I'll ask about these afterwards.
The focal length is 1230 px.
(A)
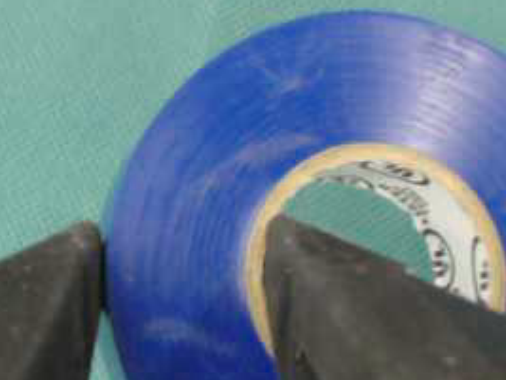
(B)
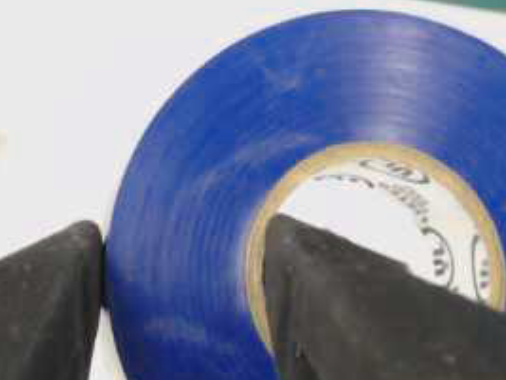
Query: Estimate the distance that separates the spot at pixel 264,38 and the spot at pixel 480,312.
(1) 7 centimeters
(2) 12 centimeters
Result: 1
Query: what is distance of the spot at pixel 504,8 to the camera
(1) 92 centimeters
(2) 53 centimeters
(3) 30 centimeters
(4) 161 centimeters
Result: 3
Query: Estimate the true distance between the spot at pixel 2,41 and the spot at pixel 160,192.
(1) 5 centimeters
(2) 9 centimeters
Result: 2
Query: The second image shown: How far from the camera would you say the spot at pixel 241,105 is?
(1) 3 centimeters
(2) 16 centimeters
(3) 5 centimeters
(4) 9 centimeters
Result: 2
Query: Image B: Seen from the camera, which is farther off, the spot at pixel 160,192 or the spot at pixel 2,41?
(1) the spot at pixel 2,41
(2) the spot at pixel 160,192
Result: 1
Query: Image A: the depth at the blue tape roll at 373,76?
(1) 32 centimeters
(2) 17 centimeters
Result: 2
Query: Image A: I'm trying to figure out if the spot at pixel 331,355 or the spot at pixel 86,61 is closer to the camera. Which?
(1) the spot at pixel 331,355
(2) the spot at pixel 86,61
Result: 1
